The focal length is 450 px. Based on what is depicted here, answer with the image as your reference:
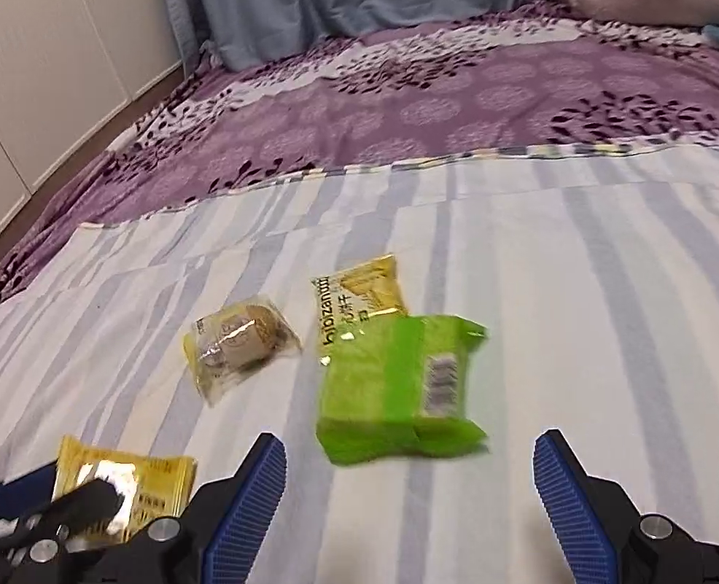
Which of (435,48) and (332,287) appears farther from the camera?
(435,48)

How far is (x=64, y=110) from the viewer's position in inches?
32.92

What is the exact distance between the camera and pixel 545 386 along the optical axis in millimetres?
182

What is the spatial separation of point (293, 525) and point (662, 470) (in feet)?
0.496

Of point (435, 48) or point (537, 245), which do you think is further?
point (435, 48)

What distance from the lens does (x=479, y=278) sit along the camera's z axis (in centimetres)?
25.2

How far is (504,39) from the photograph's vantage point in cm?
87.1

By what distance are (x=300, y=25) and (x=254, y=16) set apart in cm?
15.2

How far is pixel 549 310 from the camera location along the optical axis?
0.713ft

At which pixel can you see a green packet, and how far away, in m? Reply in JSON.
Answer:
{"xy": [397, 388], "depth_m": 0.174}

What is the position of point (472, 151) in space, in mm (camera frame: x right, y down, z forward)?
(134, -174, 520)

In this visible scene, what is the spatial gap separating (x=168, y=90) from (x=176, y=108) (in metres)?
0.140

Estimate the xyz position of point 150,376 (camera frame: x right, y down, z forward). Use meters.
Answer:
(-0.141, 0.054, 0.274)

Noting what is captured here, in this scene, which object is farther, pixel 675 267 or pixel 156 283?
pixel 156 283

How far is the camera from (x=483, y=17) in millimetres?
1024

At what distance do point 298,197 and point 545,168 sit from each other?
11.22 inches

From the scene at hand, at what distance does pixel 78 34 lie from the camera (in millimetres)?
831

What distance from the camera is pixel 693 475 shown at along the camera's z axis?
125 mm

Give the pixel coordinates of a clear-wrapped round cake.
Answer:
[237, 345]
